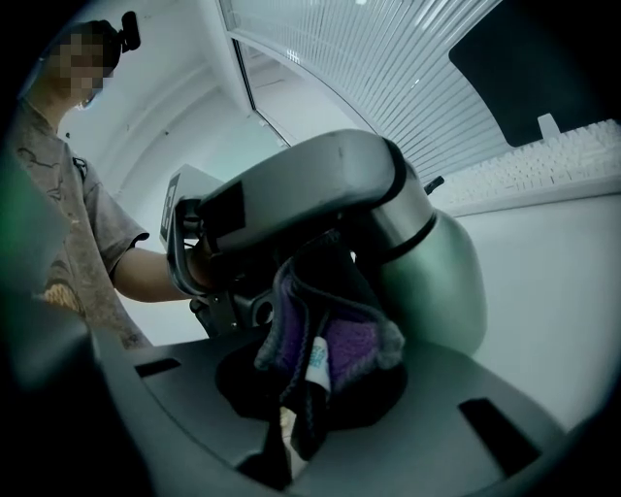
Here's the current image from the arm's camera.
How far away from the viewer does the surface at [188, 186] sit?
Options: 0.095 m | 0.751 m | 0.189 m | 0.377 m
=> 0.095 m
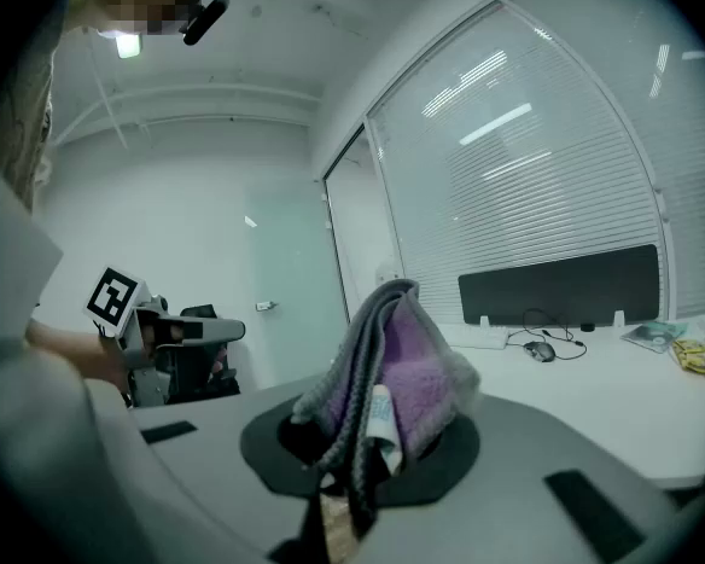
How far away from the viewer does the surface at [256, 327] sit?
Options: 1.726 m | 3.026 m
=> 1.726 m
